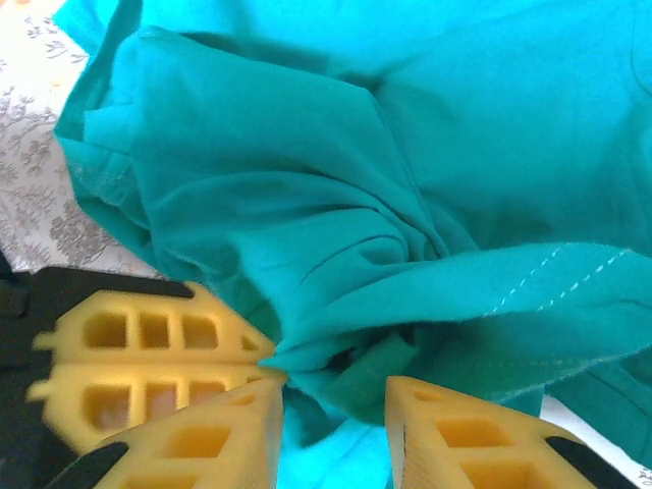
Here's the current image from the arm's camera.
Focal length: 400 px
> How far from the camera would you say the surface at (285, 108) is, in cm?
14.8 centimeters, roughly.
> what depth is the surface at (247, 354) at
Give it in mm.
About 116 millimeters.
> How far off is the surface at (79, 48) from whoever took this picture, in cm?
It's about 30.7 centimeters away.
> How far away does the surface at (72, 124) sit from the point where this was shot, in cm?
Its depth is about 25.6 centimeters.
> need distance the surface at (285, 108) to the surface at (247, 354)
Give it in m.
approx 0.089 meters
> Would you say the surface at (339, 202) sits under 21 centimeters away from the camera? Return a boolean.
True
